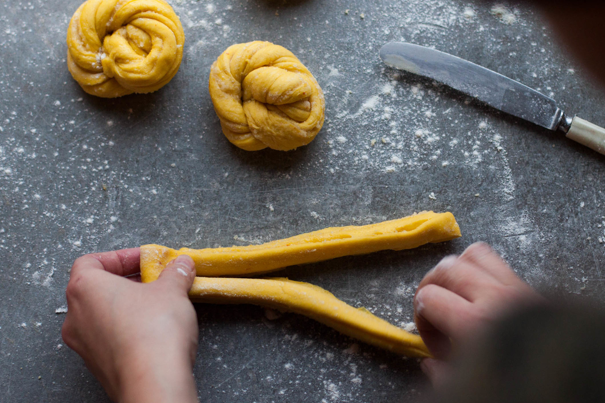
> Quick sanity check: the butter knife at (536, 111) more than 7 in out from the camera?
Yes
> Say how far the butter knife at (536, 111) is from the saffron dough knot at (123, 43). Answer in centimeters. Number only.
29.9
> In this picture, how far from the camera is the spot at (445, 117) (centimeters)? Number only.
42.0
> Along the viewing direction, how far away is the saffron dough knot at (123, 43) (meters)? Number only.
0.378
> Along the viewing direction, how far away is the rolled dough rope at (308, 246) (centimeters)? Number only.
38.3
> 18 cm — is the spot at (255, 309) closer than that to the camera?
No
